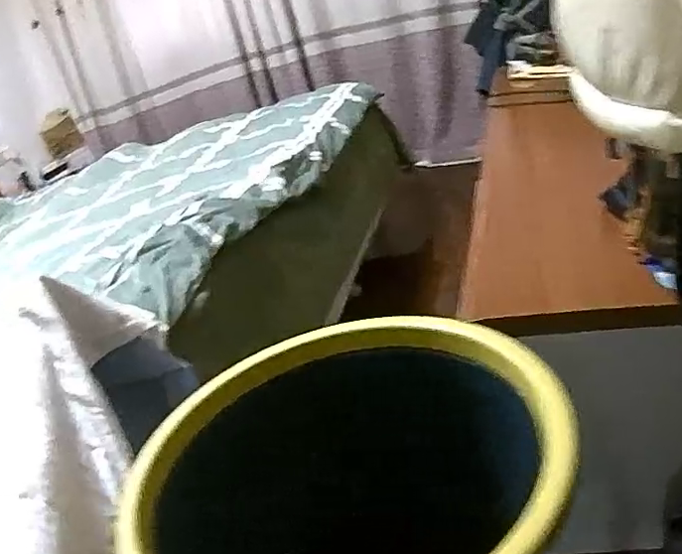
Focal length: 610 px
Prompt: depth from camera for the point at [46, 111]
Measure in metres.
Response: 3.281 m.

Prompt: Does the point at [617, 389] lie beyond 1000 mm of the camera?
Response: No.

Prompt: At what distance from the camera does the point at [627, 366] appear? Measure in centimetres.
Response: 55.2 cm.

